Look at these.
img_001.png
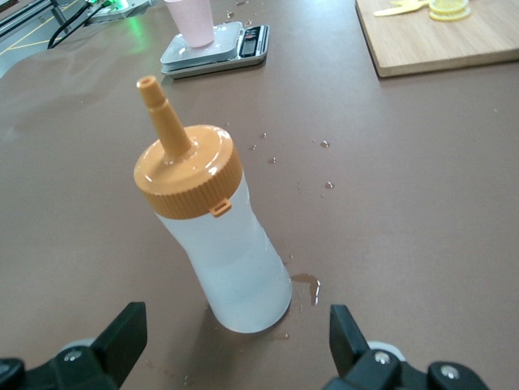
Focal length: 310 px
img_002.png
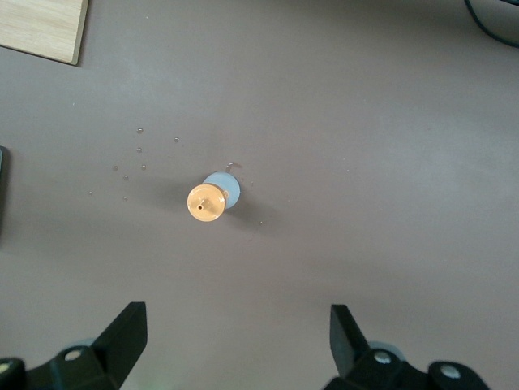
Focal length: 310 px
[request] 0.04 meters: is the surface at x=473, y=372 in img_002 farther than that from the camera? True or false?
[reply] true
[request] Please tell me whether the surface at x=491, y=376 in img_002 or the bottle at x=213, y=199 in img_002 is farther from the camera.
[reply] surface at x=491, y=376 in img_002
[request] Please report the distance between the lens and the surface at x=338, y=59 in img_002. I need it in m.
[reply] 0.562
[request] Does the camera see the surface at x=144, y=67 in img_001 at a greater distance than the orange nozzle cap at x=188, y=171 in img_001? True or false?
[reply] true
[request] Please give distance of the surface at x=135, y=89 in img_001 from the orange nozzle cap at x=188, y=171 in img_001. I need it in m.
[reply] 0.544
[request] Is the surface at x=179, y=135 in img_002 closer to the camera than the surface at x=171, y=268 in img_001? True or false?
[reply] false
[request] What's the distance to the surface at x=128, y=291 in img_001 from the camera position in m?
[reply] 0.297
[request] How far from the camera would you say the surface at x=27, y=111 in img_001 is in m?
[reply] 0.639
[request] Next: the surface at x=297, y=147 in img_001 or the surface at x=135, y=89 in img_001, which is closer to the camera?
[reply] surface at x=297, y=147 in img_001
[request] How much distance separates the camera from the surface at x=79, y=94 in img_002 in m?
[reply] 0.574
